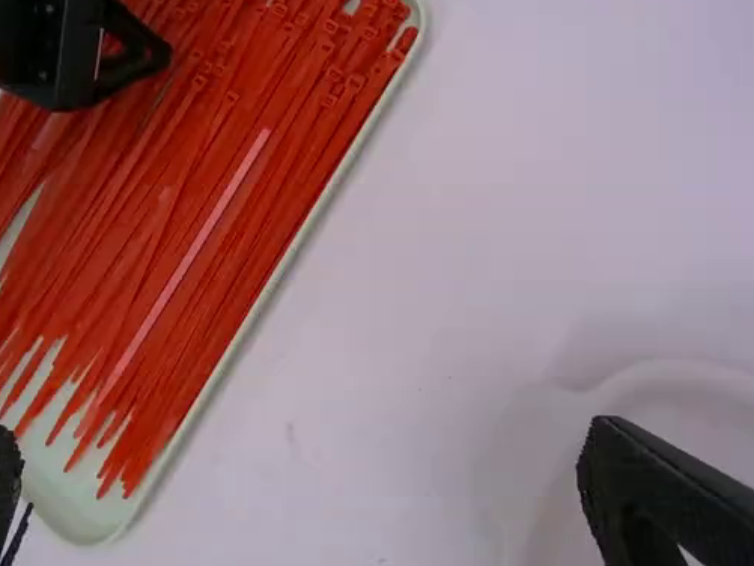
Prompt: Say someone nudges the pale tray at 88,511 straight toward the middle of the picture. Would it slide right or left?
Response: right

Prompt: If the image were mirrored left to right before planning, on which side, right or left, would the white dish at 673,384 appear?
Response: left

Prompt: If you covered the half of the photo that doesn't show the part of the pale tray at 88,511, which half would stay visible, right or left?
Response: left

Prompt: To put the white dish at 673,384 dead centre, is aiming the camera a bit more to the left the correct fix?
Response: no

